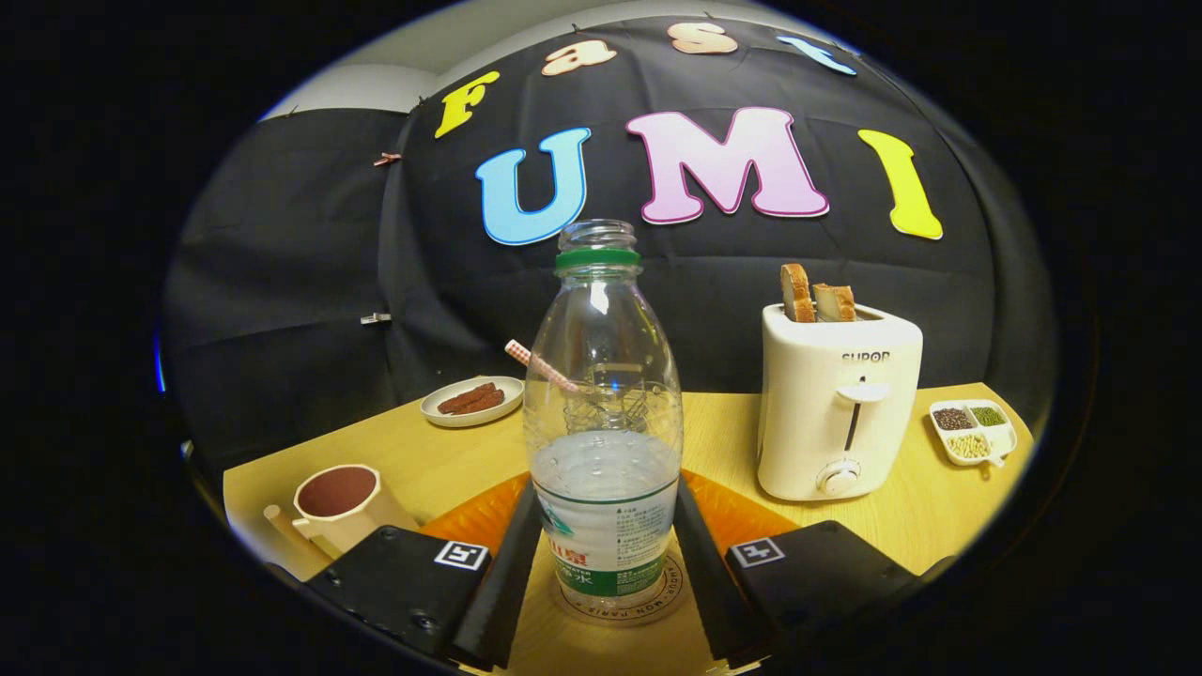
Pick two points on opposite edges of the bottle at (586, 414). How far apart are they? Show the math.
Physical size ≈ 5.8 cm
Edge pixels: (523, 414), (682, 414)
Apparent size = 682 − 523 = 159 px
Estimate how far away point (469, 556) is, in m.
0.062
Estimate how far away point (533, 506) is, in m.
0.109
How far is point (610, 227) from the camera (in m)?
0.104
